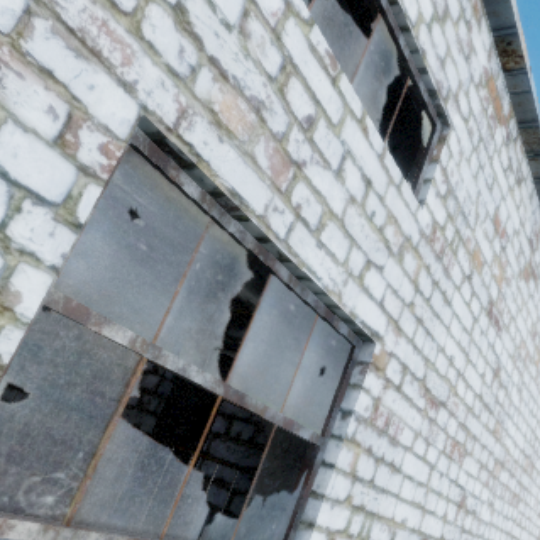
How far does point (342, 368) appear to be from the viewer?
485 centimetres

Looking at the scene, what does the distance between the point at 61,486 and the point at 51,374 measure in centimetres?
364

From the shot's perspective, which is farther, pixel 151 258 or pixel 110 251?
pixel 110 251

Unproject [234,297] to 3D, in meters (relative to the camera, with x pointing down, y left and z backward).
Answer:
(0.28, 0.31, -5.21)

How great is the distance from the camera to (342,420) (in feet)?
15.3

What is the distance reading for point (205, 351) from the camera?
783 centimetres

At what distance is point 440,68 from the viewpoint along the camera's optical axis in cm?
550

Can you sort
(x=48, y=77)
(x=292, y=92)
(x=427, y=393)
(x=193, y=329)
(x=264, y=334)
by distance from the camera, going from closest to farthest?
(x=48, y=77) → (x=292, y=92) → (x=427, y=393) → (x=264, y=334) → (x=193, y=329)

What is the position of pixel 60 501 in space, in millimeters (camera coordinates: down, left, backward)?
(2293, 2024, -5357)

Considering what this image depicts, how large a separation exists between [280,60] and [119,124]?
1.33 meters

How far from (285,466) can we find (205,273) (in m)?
2.06

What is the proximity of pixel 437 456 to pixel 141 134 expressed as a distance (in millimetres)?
5052

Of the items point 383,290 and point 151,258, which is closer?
point 383,290

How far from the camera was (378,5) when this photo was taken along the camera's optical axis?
15.8 ft

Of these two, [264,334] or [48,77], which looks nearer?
[48,77]

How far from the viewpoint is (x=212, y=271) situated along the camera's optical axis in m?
4.78

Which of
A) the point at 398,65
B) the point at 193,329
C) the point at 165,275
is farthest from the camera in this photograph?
the point at 165,275

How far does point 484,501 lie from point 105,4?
806 centimetres

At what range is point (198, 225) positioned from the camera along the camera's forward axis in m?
4.32

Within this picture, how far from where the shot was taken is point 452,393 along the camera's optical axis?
6.40 m

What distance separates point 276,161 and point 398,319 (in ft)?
7.30

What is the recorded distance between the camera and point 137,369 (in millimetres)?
7897

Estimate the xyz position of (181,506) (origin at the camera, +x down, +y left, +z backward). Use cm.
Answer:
(278, 101, -620)
